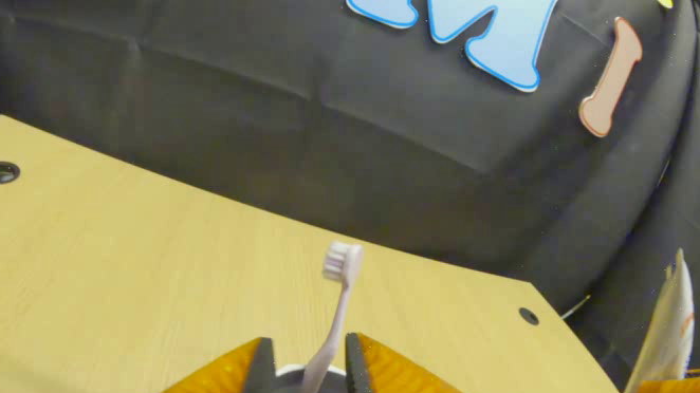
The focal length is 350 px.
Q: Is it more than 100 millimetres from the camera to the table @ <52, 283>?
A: Yep
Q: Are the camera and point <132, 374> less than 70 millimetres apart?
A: Nope
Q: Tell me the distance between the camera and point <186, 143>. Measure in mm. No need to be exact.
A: It's about 488 millimetres away.
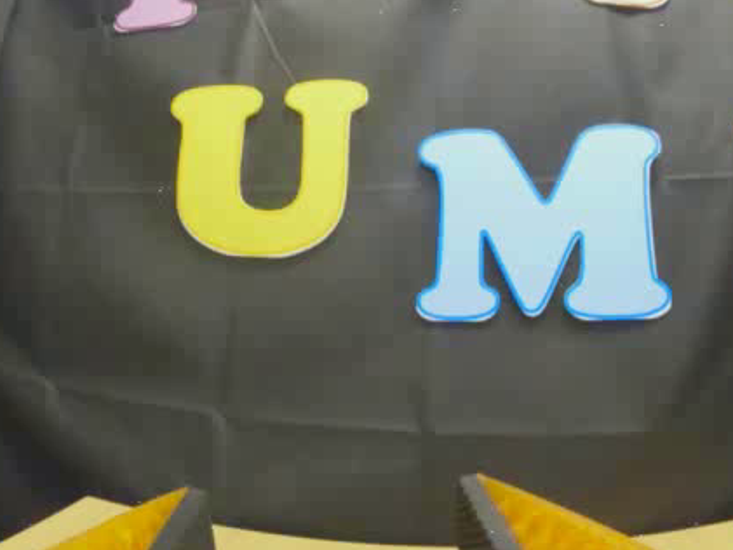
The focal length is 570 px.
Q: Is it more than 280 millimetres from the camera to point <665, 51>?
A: Yep
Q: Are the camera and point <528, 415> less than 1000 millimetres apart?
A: Yep
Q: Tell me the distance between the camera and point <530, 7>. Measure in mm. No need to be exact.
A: It's about 662 millimetres away.
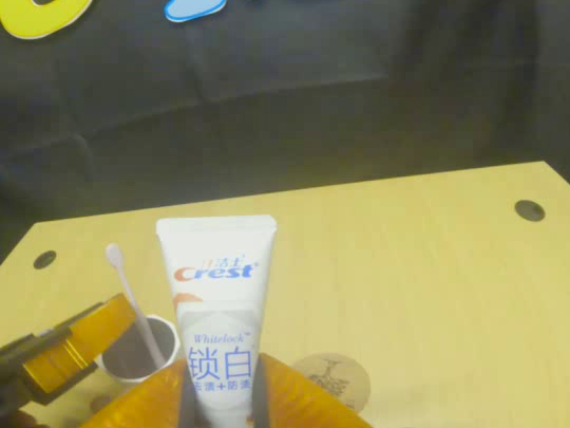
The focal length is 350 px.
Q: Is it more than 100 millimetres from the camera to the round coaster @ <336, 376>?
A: Yep
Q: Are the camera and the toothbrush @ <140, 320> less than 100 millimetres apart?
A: Nope
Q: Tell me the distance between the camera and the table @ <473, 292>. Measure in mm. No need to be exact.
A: It's about 348 millimetres away.
